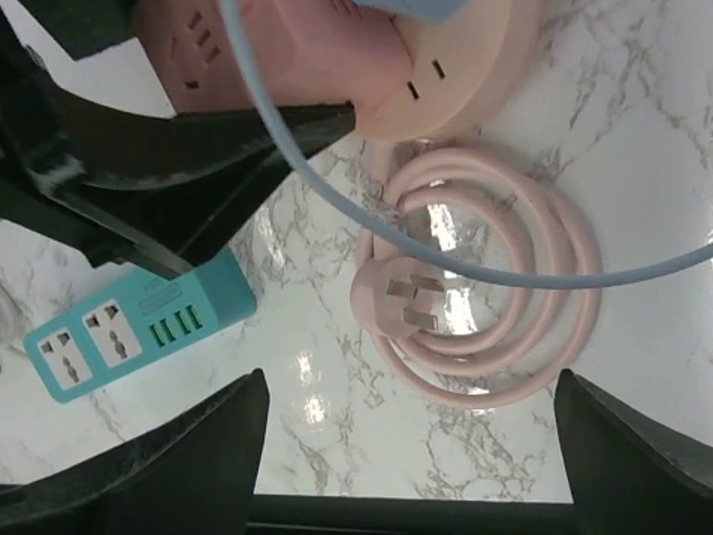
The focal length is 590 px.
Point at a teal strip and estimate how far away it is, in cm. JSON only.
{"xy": [138, 320], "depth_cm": 31.4}
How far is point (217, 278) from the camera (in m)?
0.299
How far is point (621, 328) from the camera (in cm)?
24.9
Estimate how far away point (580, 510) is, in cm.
12.5
